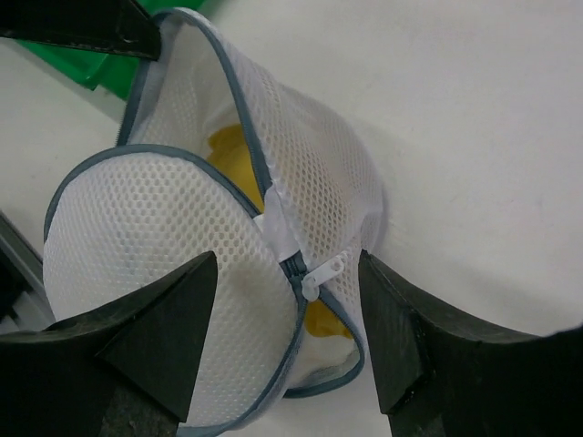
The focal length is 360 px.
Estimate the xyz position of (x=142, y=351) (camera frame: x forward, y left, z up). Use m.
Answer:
(0.080, 0.035, -0.031)

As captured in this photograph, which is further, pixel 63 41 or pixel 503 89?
pixel 503 89

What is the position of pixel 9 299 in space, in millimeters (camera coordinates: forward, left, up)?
(366, 300, -86)

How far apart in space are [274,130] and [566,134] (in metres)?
0.230

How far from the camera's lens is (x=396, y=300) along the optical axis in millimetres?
93

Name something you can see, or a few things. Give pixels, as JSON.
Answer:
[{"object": "mustard-yellow fabric bra", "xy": [228, 150]}]

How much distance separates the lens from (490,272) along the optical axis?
0.254 m

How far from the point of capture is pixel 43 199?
40.3 cm

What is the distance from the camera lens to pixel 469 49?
12.03 inches

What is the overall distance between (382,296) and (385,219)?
0.187 meters

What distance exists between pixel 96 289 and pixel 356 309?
5.49 inches

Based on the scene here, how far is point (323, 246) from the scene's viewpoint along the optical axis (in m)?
0.187

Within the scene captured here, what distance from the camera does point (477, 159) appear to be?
27.9cm

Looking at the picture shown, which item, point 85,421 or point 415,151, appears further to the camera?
point 415,151

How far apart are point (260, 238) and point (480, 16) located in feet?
0.957

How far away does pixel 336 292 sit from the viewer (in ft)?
0.621

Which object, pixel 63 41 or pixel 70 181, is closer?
pixel 63 41

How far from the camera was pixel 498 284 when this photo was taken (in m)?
0.251
